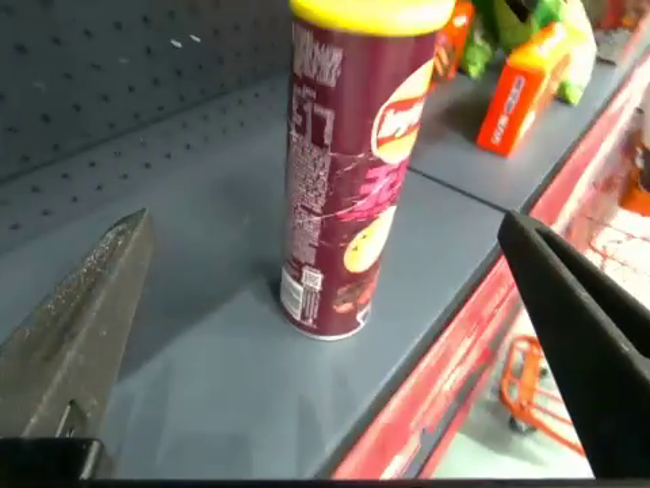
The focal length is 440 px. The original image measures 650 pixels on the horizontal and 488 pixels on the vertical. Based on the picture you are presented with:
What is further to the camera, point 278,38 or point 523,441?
point 523,441

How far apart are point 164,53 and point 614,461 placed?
0.399 meters

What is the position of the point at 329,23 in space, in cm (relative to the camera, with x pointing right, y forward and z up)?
(0.1, 15.7, 7.8)

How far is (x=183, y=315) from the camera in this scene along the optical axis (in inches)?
11.62

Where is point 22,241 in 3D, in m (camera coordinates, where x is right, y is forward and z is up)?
(-0.238, 0.329, 0.002)

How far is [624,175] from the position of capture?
0.789 metres

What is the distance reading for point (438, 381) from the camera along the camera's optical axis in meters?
0.317

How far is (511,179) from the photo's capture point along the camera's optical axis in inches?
19.12

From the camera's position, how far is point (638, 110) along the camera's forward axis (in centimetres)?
81.0

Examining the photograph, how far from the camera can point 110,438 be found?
22.8cm

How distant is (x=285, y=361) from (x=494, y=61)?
65.4cm

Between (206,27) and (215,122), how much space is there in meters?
0.090

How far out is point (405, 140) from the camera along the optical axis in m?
0.200

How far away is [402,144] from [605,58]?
0.738m

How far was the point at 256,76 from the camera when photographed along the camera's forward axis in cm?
47.1

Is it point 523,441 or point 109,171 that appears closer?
point 109,171

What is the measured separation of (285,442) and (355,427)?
1.64 inches

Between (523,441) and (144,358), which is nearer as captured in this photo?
(144,358)

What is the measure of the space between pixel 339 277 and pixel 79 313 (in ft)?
0.586

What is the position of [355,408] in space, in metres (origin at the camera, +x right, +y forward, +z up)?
(0.018, 0.263, -0.098)

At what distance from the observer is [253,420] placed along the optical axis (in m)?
0.248

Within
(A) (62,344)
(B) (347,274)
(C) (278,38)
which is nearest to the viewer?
(A) (62,344)

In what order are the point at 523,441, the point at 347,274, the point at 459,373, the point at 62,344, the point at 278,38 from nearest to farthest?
the point at 62,344
the point at 347,274
the point at 459,373
the point at 278,38
the point at 523,441
